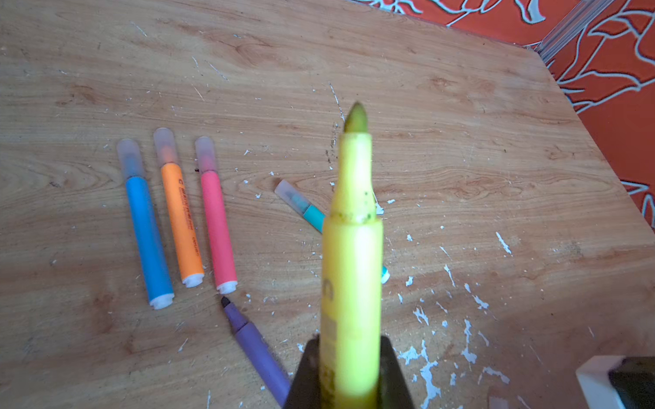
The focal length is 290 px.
How far would I have to move to get from the wooden table seen at (x=53, y=49) to point (x=69, y=189) in a straight line?
(A) 230 mm (B) 142 mm
B
what is distance of the wooden table seen at (x=53, y=49) to the camera
(A) 1168 mm (B) 2395 mm (C) 570 mm (D) 278 mm
D
which one is more distant point (x=598, y=86) or point (x=8, y=217)
(A) point (x=8, y=217) (B) point (x=598, y=86)
B
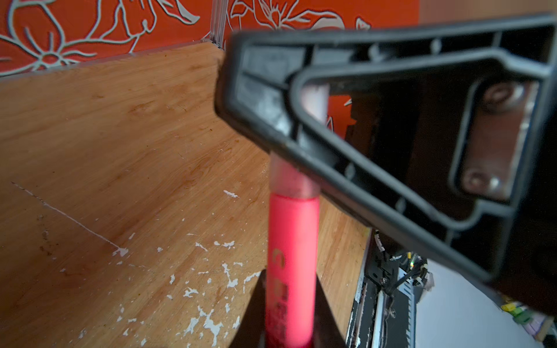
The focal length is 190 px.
How far would I have to move to get from the pink pen seen at (x=291, y=246) to point (x=214, y=189) in a straight line?
(A) 1182 mm (B) 641 mm (C) 189 mm (D) 348 mm
D
what is distance of the pink pen seen at (x=291, y=246) to the camera
(A) 28 mm (B) 14 mm (C) 7 mm (D) 54 mm
D
which one is more distant point (x=208, y=313) or point (x=87, y=162)
(A) point (x=87, y=162) (B) point (x=208, y=313)
A
